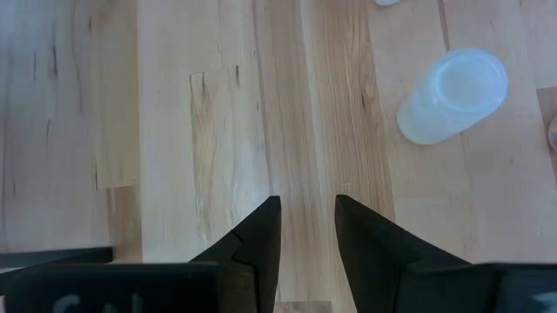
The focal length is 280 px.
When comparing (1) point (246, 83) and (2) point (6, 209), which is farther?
(2) point (6, 209)

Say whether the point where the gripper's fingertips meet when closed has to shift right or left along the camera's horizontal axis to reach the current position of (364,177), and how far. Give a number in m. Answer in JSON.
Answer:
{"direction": "right", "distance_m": 0.042}

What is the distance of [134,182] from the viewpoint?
0.685ft

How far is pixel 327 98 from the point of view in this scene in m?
0.19

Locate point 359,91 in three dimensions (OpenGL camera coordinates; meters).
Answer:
(0.050, 0.044, -0.183)

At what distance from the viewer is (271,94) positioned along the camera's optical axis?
7.66 inches

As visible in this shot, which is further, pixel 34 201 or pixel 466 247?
pixel 34 201

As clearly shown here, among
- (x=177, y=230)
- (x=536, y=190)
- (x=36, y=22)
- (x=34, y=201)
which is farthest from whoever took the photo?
(x=36, y=22)

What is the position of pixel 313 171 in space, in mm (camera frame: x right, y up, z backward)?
(21, -8, -183)

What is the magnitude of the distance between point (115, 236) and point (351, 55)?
21.2 cm

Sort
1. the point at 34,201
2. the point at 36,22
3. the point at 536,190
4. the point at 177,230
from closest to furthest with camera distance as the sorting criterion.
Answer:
the point at 536,190, the point at 177,230, the point at 34,201, the point at 36,22

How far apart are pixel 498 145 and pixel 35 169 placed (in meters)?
0.34

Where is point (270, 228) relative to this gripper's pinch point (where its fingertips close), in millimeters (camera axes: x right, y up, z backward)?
(-13, 0, 32)

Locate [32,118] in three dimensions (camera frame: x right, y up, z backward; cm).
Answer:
(-21.0, 3.5, -23.5)

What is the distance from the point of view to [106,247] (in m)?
0.21

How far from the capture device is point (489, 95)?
0.368 ft

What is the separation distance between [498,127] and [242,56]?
0.17 m

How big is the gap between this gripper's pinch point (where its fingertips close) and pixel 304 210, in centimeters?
7.4

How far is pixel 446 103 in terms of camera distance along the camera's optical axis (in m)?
0.12

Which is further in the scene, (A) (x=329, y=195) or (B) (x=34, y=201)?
(B) (x=34, y=201)

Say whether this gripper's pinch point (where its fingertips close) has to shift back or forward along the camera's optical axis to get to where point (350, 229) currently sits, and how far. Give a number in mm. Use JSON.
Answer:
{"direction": "back", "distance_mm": 23}

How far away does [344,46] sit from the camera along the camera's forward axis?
7.40 inches

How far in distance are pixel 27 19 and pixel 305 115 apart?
266 mm

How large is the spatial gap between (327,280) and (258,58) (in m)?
0.15

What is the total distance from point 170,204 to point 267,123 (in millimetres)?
91

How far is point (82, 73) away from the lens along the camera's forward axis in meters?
0.23

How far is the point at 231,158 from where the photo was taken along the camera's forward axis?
7.70 inches
